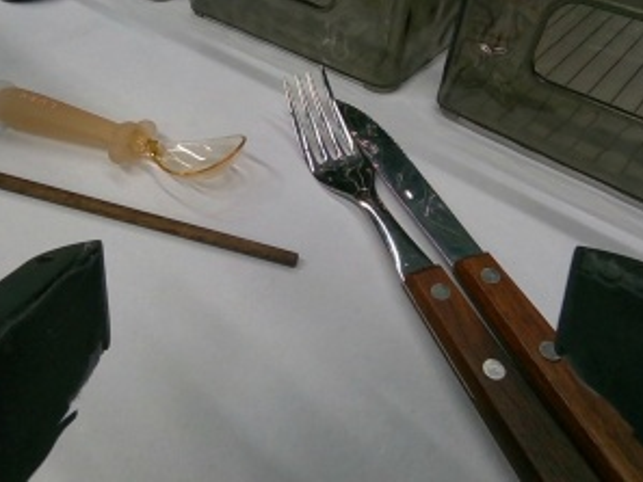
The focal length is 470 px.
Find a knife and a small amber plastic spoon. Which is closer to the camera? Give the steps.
Knife: at (620, 457), depth ≈ 10.9 cm
Small amber plastic spoon: at (29, 111), depth ≈ 20.7 cm
Compare the depths: 10.9 < 20.7
Answer: knife
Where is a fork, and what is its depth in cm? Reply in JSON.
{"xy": [542, 454], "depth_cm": 11.1}
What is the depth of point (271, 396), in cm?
13.2
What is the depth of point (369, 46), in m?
0.214
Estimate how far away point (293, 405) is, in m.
0.130
